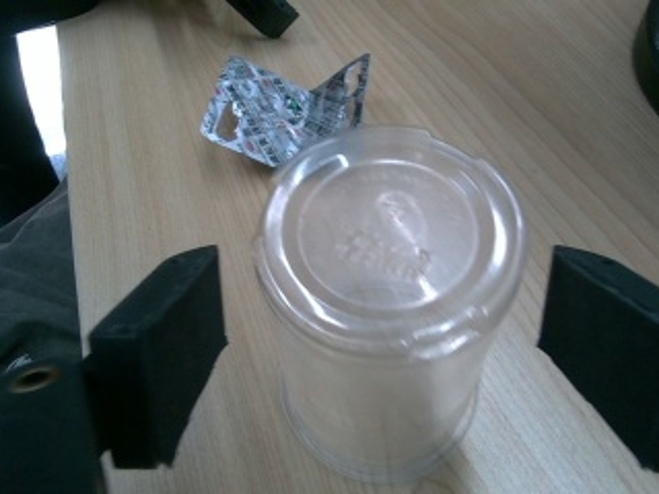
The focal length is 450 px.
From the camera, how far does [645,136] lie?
0.21 m

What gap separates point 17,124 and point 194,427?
33.5cm

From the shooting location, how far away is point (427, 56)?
249 mm

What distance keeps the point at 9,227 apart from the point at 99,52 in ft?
0.56

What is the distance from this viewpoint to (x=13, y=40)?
310 millimetres

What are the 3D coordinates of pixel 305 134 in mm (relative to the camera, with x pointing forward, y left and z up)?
(218, 11, 55)

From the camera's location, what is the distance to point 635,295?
75 millimetres

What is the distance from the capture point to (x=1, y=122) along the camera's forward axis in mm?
355

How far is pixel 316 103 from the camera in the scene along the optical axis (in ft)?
0.74

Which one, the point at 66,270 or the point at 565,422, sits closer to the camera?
the point at 565,422

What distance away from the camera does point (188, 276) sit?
84mm

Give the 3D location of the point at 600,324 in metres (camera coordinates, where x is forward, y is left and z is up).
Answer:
(0.079, -0.049, -0.014)

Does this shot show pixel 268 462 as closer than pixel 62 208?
Yes

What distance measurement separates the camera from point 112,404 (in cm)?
6.9

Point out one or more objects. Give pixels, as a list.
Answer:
- clear plastic cup (388,299)

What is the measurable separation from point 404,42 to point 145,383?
24.7cm

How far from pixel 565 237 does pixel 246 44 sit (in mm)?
209

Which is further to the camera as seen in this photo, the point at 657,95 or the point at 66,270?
the point at 66,270
